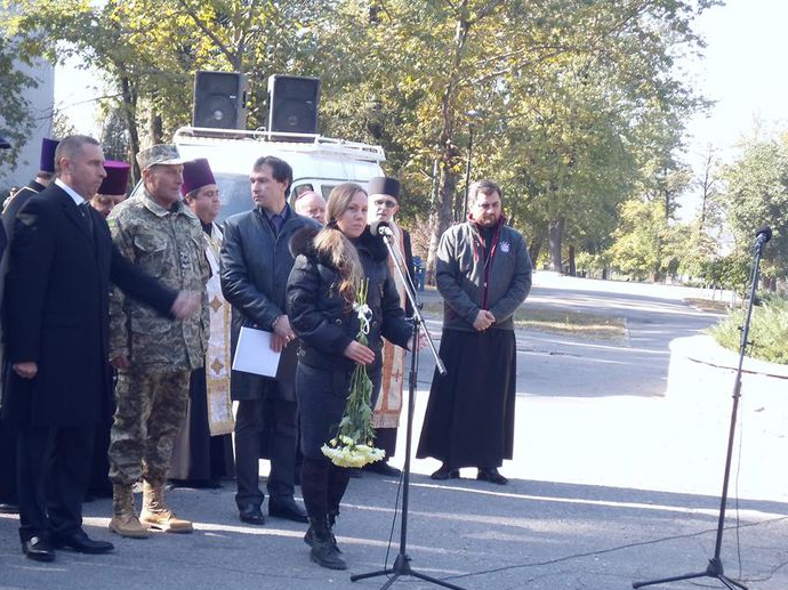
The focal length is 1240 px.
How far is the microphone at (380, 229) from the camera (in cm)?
634.4
